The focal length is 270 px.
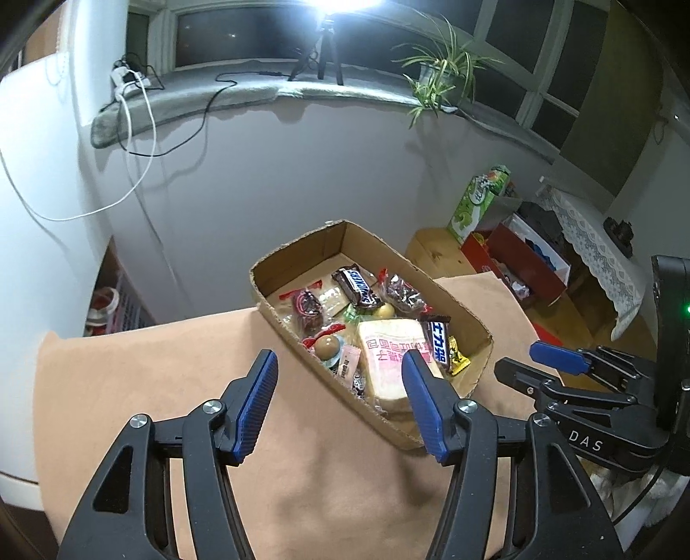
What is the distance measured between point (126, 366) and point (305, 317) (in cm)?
23.5

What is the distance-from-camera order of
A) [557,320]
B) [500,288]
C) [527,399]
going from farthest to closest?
[557,320], [500,288], [527,399]

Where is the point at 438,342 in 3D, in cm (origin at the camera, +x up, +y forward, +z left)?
(-6.7, 29.5, -11.6)

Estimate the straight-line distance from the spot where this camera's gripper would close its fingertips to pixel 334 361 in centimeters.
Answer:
14.8

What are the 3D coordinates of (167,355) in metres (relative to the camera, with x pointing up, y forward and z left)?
(-0.081, 0.256, 0.202)

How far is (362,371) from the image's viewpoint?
0.261 m

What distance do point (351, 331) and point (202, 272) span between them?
24.45 inches

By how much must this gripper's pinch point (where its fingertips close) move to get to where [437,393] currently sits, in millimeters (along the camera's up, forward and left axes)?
(-5, -43, -36)

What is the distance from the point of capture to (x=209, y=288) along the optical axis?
2.648ft

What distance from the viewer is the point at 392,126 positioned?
0.560 meters

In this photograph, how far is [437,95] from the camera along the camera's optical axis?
0.439 m

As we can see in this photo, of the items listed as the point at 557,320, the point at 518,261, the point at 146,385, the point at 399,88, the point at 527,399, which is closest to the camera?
the point at 146,385

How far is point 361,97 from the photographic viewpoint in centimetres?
47.9

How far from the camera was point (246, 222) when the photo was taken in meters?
0.664

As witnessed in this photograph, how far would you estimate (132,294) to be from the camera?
2.165 feet

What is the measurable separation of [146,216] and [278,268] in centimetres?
48.9

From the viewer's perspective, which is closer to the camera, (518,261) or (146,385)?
(146,385)

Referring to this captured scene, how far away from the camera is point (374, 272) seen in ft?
1.225

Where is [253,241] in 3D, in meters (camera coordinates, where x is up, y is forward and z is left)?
(0.126, 0.724, 0.249)

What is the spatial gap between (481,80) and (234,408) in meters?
1.927

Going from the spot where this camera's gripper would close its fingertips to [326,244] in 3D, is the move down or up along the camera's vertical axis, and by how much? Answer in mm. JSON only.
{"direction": "up", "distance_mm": 92}

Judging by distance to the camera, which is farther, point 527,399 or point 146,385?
point 527,399

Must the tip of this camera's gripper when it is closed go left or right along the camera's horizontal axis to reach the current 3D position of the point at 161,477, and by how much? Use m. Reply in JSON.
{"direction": "left", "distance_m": 0.057}

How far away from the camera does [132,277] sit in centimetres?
64.2

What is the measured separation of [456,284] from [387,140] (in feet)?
1.356

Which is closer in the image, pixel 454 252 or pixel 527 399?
pixel 527 399

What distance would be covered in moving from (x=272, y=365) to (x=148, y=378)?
235 mm
